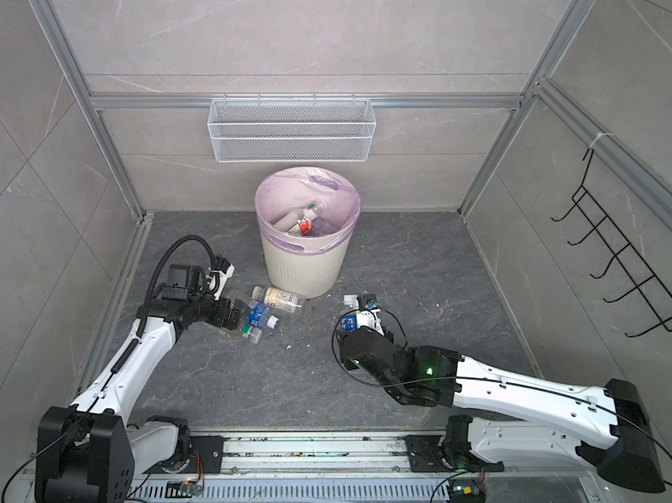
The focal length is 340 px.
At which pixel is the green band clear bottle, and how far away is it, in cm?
(254, 335), 88.5 cm
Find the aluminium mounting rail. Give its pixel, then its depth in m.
(364, 453), 0.765 m
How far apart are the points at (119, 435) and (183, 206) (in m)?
0.935
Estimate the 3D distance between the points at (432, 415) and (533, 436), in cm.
29.0
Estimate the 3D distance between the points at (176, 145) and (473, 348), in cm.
103.7
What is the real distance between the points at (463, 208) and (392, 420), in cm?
80.1
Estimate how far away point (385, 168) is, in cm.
113.1
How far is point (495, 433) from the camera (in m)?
0.598
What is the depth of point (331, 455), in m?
0.761
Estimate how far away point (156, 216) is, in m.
1.226
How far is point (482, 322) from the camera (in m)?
0.964
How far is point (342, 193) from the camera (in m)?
0.908
